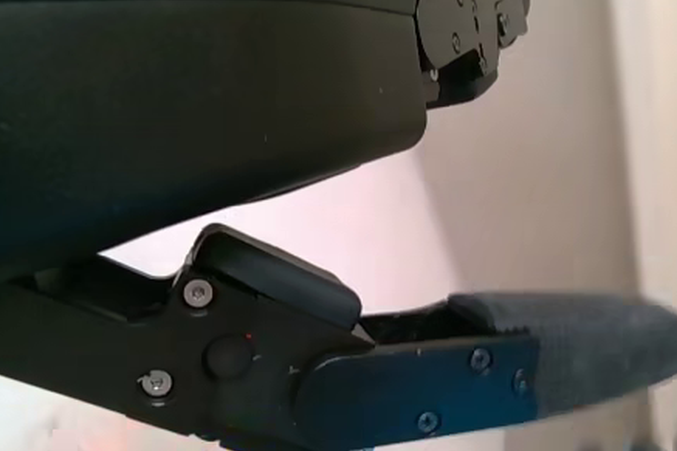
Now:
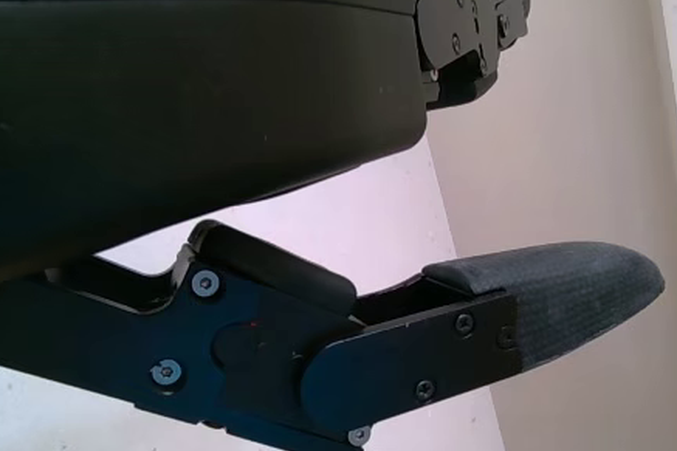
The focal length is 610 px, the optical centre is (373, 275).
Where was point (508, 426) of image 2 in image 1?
[449, 210]
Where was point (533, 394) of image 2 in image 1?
[470, 177]
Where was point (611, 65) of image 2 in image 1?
out of view
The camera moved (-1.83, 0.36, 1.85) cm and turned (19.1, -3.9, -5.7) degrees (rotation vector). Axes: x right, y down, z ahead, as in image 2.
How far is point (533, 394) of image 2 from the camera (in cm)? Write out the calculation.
Match in image 1: (470, 177)
Lens distortion: small
Without the rotation = (470, 177) rotated by (-19.1, 3.9, 5.7) degrees = (513, 395)
Disparity in x = 513 - 533 = -20 px
Pixels from centre = 513 - 373 = 140 px
Depth = (focal length * move right - pixels from centre * move ahead) / disparity = (610 * (-1.83) - 140 * 1.85) / (-20) = (-1116.3 - 259) / (-20) = -1375.3 / (-20) = 68.8 cm
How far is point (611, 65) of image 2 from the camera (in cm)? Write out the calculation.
Match in image 1: out of view, so can't triangulate
Estimated depth ~ 56.6 cm
